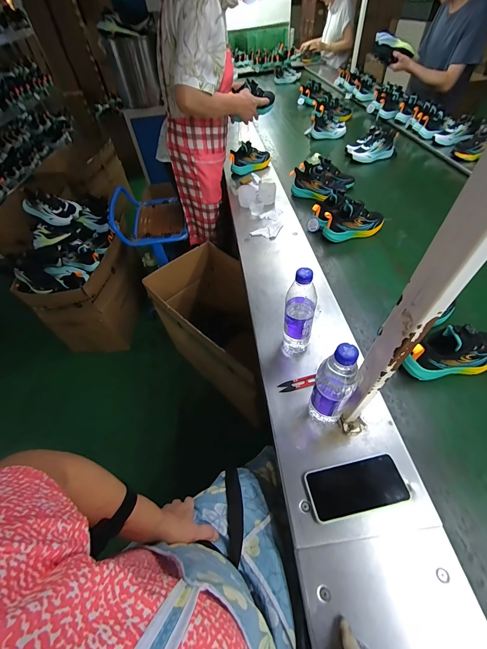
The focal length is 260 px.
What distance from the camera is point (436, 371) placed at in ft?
1.85

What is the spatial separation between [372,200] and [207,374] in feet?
3.13

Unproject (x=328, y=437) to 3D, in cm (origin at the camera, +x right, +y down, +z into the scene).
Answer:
(16.7, 22.1, 51.8)

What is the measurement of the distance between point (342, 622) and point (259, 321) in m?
0.54

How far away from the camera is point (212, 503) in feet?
1.63

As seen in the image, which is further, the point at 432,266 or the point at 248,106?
the point at 248,106

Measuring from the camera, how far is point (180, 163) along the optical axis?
103.3cm

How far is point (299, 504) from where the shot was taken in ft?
1.48

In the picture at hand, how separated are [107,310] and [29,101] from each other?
70.21 inches

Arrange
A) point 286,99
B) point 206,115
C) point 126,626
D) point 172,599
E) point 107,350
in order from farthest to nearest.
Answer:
point 286,99 → point 107,350 → point 206,115 → point 172,599 → point 126,626

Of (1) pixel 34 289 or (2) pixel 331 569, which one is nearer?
(2) pixel 331 569

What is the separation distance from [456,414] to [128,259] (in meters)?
1.51

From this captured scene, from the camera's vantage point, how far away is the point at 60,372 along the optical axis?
1537 mm

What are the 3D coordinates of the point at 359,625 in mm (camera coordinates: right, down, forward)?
(160, 414, 363)

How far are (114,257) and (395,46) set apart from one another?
6.402 ft

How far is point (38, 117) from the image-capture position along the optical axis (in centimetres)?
196.2

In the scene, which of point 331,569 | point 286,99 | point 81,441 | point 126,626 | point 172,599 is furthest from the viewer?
point 286,99

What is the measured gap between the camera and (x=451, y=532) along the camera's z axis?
429mm

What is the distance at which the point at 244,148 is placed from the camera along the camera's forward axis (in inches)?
46.17

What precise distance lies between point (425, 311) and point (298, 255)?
63.4 centimetres

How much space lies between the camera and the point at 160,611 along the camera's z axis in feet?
0.60

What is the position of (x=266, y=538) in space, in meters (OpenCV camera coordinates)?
(0.039, 0.372, 0.459)

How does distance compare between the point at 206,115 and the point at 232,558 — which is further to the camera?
the point at 206,115
